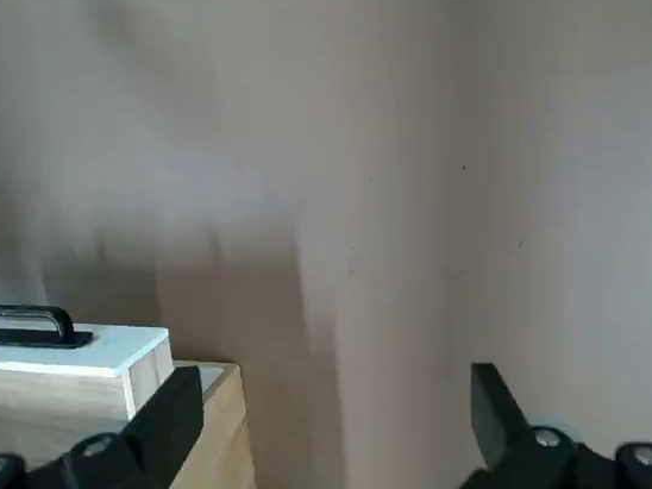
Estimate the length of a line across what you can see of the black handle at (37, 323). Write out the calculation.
Actual span ≈ 4.0 cm
Edges: (36, 347), (38, 306)
Apparent span = √((38 − 36)² + (347 − 306)²) = 41 px
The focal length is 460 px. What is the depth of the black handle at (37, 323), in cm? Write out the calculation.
Depth = focal length × actual span ÷ apparent span = 460 × 4.0 ÷ 41 = 44.9 cm
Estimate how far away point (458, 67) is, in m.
0.472
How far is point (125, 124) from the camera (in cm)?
56.0
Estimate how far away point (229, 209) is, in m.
0.558
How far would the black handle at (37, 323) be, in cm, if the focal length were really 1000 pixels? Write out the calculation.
Depth = focal length × actual span ÷ apparent span = 1000 × 4.0 ÷ 41 = 97.6 cm
